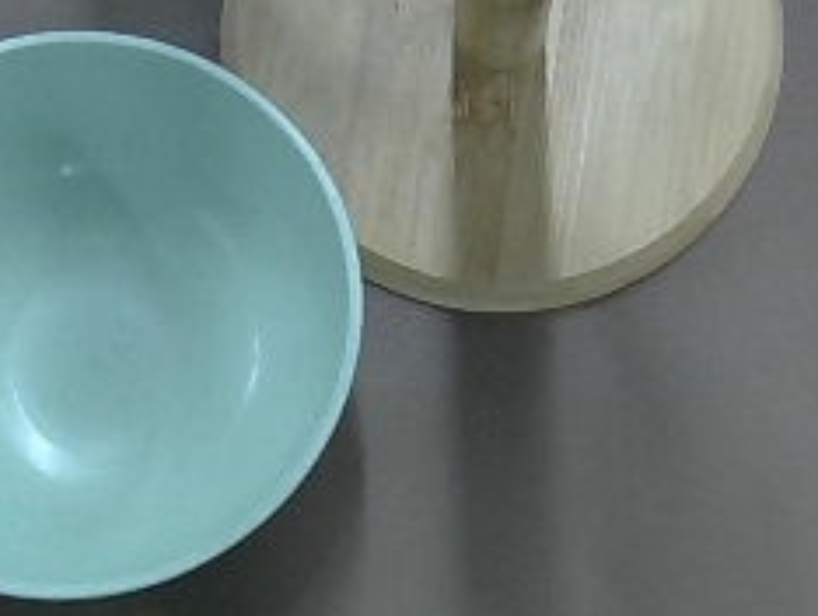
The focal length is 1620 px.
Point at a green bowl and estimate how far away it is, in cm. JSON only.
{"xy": [75, 306], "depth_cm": 42.7}
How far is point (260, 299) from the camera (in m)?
0.414
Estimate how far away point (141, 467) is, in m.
0.420
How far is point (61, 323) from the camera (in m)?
0.426
